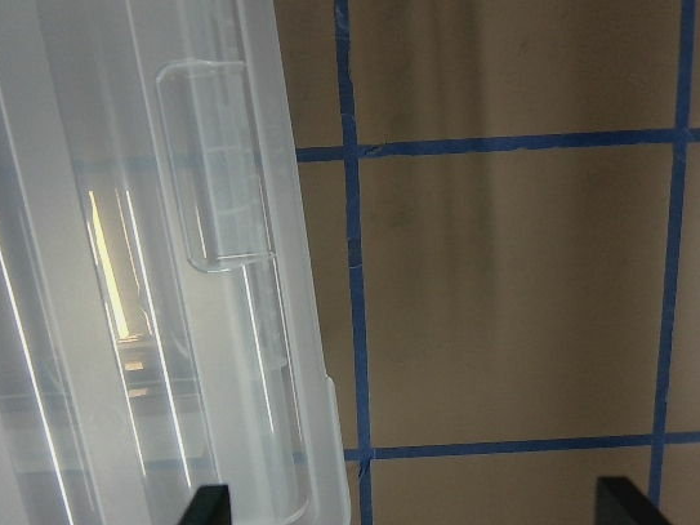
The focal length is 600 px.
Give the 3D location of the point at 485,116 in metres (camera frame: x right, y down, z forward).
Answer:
(0.095, -0.103, 0.423)

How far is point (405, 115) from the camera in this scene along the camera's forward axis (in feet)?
1.390

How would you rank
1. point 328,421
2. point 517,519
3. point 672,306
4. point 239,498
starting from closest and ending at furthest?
1. point 328,421
2. point 239,498
3. point 672,306
4. point 517,519

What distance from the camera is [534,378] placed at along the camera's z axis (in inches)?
18.24

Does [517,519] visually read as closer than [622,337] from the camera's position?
No

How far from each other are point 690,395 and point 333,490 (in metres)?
0.326

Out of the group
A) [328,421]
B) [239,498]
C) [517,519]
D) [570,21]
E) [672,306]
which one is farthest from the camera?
[517,519]

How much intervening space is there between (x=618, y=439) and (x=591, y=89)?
0.272 meters

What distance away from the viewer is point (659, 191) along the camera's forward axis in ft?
1.418

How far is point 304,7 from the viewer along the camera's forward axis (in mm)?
410

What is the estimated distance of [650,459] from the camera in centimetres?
47.6

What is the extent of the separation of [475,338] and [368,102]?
193mm

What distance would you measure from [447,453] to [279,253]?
0.277 m

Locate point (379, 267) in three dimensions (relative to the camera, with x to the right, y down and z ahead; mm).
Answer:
(22, 4, 446)

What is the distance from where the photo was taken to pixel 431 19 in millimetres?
411

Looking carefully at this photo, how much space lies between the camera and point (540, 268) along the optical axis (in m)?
0.445

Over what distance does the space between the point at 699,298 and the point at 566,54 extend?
0.209 m

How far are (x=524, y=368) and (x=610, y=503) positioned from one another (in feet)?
1.111

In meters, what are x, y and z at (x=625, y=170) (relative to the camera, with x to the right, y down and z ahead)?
(0.199, -0.066, 0.430)

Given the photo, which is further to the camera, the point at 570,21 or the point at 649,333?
the point at 649,333

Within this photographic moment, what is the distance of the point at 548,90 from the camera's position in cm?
41.9

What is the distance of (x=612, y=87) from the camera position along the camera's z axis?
41.8 cm

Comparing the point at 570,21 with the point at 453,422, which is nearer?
the point at 570,21
